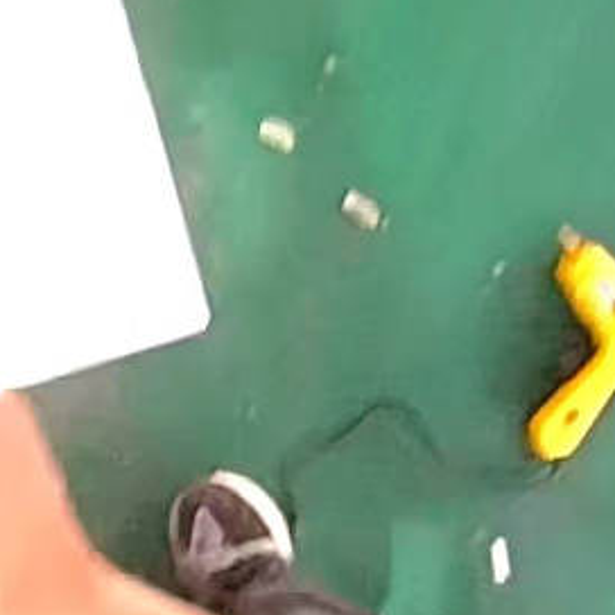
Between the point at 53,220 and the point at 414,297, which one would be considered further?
the point at 414,297

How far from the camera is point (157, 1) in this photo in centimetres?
118.8

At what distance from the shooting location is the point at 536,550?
4.181ft

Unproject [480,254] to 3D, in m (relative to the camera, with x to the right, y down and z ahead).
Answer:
(0.162, -0.049, 1.238)

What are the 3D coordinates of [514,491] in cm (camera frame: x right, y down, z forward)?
(20.3, 18.3, 127.7)

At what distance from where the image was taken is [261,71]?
3.974 feet

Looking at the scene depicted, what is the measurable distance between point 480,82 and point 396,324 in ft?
0.778

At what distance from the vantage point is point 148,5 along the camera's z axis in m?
1.185

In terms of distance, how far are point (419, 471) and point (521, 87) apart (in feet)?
1.232

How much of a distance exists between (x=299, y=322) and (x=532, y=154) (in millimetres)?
265

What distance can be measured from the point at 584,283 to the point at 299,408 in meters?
0.291

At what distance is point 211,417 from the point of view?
1.242 m

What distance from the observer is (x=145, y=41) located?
3.875 feet

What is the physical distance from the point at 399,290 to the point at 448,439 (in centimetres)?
15.5

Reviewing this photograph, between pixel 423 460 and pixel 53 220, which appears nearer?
pixel 53 220

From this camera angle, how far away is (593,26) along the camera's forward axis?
1.230m

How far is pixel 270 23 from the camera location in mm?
1215

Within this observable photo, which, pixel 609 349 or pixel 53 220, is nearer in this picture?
pixel 53 220

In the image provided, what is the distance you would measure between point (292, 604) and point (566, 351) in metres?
0.375

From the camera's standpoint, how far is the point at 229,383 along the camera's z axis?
1.237m

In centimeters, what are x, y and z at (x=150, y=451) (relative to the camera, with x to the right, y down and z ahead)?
(-15.4, 14.1, 123.8)
